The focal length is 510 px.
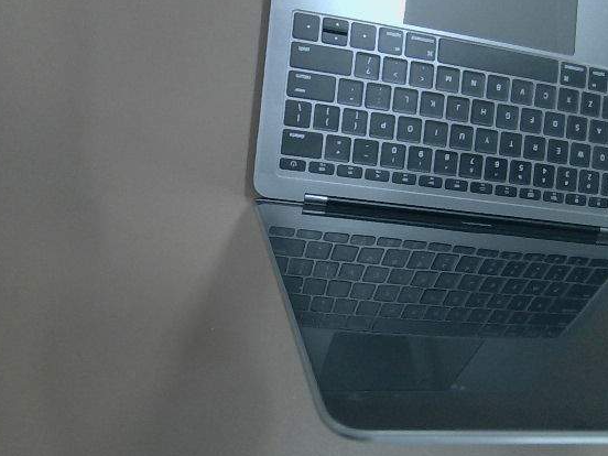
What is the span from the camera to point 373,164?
33.8cm

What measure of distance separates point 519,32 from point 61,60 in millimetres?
305

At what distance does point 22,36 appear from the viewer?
0.295 meters

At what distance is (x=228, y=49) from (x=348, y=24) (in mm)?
80

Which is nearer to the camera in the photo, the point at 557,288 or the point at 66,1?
the point at 557,288

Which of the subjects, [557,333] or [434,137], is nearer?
[557,333]

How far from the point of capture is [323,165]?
0.330m

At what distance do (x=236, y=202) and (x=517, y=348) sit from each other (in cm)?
19.2

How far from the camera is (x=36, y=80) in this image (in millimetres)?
298

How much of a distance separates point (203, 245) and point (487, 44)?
9.37 inches

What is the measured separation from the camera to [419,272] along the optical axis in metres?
0.248

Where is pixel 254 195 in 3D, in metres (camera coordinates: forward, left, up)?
(0.329, 0.032, 0.021)

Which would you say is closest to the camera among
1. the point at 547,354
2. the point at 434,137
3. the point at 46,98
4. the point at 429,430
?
the point at 429,430

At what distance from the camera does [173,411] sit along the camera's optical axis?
317 mm

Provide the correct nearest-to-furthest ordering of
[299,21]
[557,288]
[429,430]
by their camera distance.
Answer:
[429,430]
[557,288]
[299,21]

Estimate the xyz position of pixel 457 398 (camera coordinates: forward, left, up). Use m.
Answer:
(0.153, -0.045, -0.050)

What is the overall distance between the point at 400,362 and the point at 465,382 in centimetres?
2.0

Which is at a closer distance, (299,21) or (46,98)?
(46,98)

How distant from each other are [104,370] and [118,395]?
0.018m

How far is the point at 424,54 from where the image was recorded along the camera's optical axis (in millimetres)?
346

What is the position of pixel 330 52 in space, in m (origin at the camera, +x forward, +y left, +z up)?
(0.331, -0.017, 0.114)

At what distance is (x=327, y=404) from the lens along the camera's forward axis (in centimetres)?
14.1

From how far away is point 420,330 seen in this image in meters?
0.190
